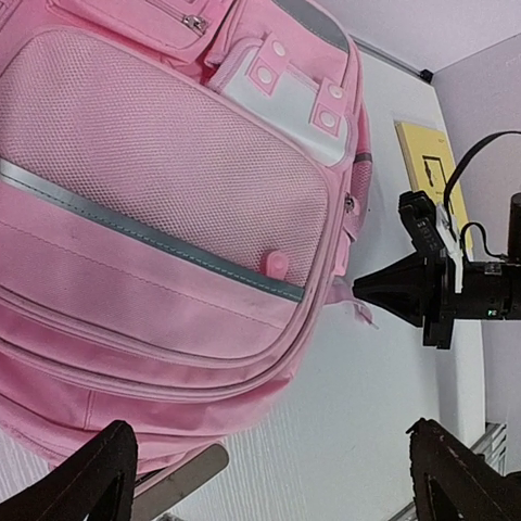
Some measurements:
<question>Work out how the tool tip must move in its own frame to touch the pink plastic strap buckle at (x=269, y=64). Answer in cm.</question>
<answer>Left by 0.7 centimetres, up by 10.5 centimetres and forward by 20.7 centimetres</answer>
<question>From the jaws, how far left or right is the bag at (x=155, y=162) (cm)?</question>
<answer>Left by 6.7 centimetres</answer>
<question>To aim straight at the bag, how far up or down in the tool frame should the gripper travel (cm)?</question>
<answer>Up by 5.1 centimetres</answer>
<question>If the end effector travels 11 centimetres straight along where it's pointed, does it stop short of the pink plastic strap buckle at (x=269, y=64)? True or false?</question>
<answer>True</answer>
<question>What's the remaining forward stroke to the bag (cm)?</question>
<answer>12.9 centimetres</answer>
